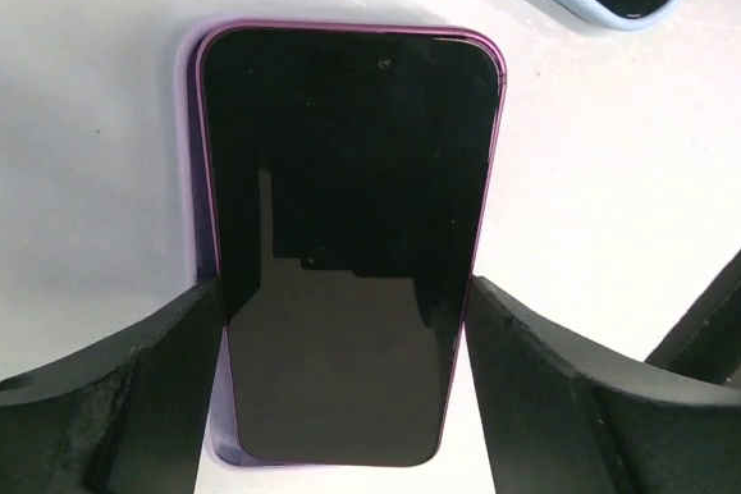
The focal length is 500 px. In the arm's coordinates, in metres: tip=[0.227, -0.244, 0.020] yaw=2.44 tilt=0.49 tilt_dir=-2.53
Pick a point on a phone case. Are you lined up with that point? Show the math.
Phone case: pixel (591, 10)
Spot straight below the gripper: (343, 292)
Gap right in the picture ≈ 0.067 m
Gap up in the picture ≈ 0.077 m
Picture right, in the arm's axes = (cos(yaw), sin(yaw)) = (cos(2.44), sin(2.44)) = (-0.764, 0.645)
Picture up, in the arm's axes = (-sin(yaw), cos(yaw)) = (-0.645, -0.764)
Move = gap right · picture right + gap up · picture up = 0.067 · (-0.764, 0.645) + 0.077 · (-0.645, -0.764) = (-0.101, -0.016) m
New position = tip + move = (0.227, -0.244) + (-0.101, -0.016) = (0.126, -0.260) m
Distance to move = √((-0.101)² + (-0.016)²) = 0.102 m
Lined up (within 0.02 m)? 0.102 ≥ 0.02, so no
